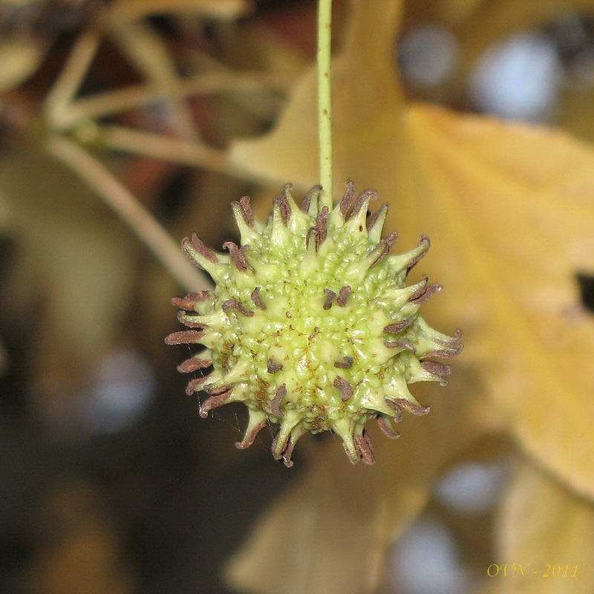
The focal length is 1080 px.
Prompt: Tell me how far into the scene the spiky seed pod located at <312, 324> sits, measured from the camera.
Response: 112 millimeters from the camera.

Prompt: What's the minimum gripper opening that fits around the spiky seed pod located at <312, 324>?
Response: About 29 millimeters.

